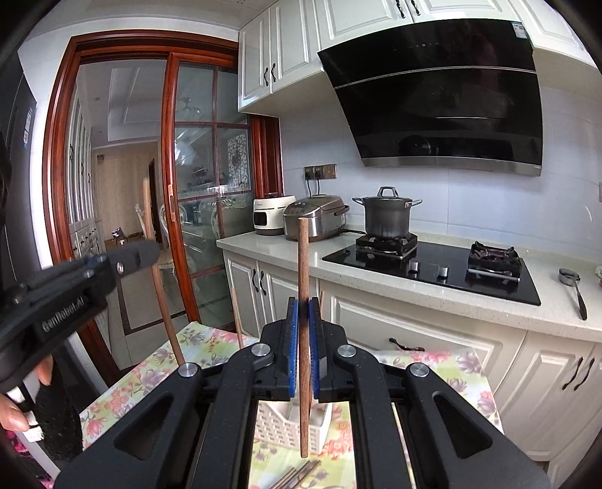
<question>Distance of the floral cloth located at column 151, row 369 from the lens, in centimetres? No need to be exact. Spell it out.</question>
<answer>forty-three centimetres</answer>
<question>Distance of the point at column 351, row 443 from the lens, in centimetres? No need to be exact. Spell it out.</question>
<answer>twenty-seven centimetres</answer>
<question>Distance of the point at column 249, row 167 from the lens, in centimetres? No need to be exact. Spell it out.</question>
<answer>one hundred sixty-five centimetres</answer>
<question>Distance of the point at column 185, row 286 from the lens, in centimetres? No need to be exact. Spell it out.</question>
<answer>one hundred thirty-four centimetres</answer>
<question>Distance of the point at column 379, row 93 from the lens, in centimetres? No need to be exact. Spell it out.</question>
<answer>seventy-eight centimetres</answer>
